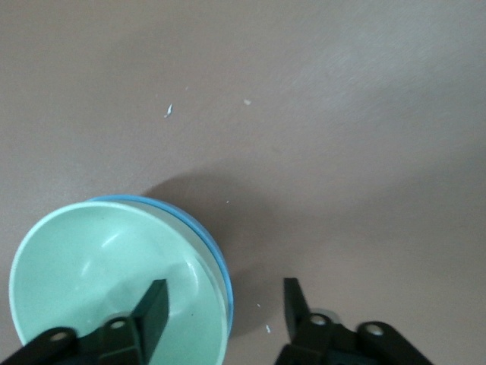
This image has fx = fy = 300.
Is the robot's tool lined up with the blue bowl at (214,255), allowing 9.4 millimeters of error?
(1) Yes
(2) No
2
